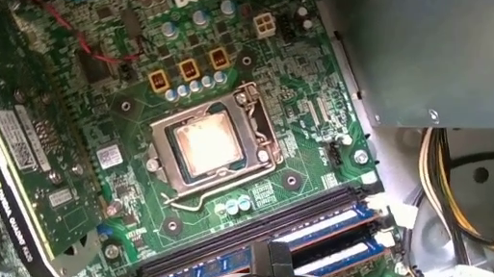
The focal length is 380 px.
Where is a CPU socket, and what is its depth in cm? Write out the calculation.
Position in the image: (214, 145)
Endpoints: (155, 174), (271, 125)
Size in pixels = √((271 - 155)² + (174 - 125)²) = 126 px
Physical size ≈ 7.3 cm
Depth = focal length · physical size / size in pixels = 380 · 7.3 / 126 = 22.0 cm
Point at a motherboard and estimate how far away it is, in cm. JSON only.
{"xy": [169, 139], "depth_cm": 21.9}
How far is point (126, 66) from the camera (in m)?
0.211
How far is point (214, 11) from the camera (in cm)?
22.0
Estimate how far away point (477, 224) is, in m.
0.239
